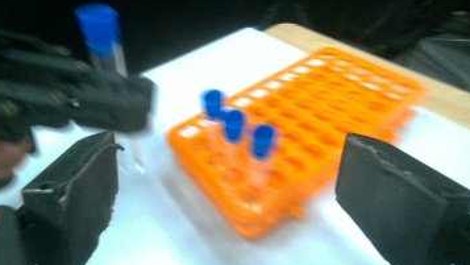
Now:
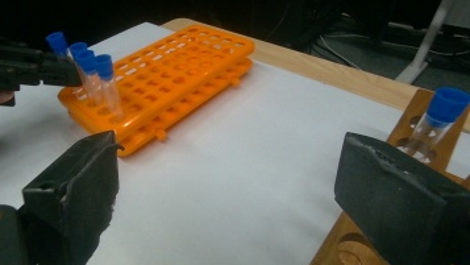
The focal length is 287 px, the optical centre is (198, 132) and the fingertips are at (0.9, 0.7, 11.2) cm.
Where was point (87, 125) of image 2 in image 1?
[201, 184]
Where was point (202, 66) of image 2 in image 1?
[356, 118]
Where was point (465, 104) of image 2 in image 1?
out of view
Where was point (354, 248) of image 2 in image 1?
out of view
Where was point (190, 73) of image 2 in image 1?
[341, 128]
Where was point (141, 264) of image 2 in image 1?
out of view
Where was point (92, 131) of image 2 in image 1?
[209, 192]
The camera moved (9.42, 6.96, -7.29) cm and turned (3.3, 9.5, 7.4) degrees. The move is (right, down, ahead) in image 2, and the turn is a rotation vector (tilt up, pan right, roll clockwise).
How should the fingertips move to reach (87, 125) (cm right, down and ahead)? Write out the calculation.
In image 1: (201, 184)
Lens distortion: small
Without the rotation = (201, 184) rotated by (-3.3, -9.5, -7.4) degrees = (161, 204)
Parallax in y = 204 - 125 = 79 px
Pixels from centre = 204 - 132 = 72 px
Depth = (focal length × move down - pixels from centre × move ahead) / parallax = (287 × 6.96 - 72 × (-7.29)) / 79 = (1997.52 - (-524.88)) / 79 = 2522.4 / 79 = 31.9 cm
Right of the camera = (x - centre x) × depth / focal length = (87 - 198) × 31.9 / 287 = -12.3 cm
Down from the camera = (y - centre y) × depth / focal length = (125 - 132) × 31.9 / 287 = -0.8 cm
From the fingertips = (right, down, depth) - fingertips = (-12.3, -0.8, 31.9) - (0.9, 0.7, 11.2) = (-13.2, -1.5, 20.7) cm
Would the fingertips close on that exact spot? no
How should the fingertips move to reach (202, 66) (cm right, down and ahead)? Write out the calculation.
In image 1: (356, 118)
Lens distortion: small
Without the rotation = (356, 118) rotated by (-3.3, -9.5, -7.4) degrees = (297, 119)
Parallax in x = 297 - 202 = 95 px
Pixels from centre = 297 - 198 = 99 px
Depth = (focal length × move right - pixels from centre × move ahead) / parallax = (287 × 9.42 - 99 × (-7.29)) / 95 = (2703.54 - (-721.71)) / 95 = 3425.25 / 95 = 36.1 cm
Right of the camera = (x - centre x) × depth / focal length = (202 - 198) × 36.1 / 287 = 0.5 cm
Down from the camera = (y - centre y) × depth / focal length = (66 - 132) × 36.1 / 287 = -8.3 cm
From the fingertips = (right, down, depth) - fingertips = (0.5, -8.3, 36.1) - (0.9, 0.7, 11.2) = (-0.4, -9.0, 24.9) cm
Would the fingertips close on that exact spot? no
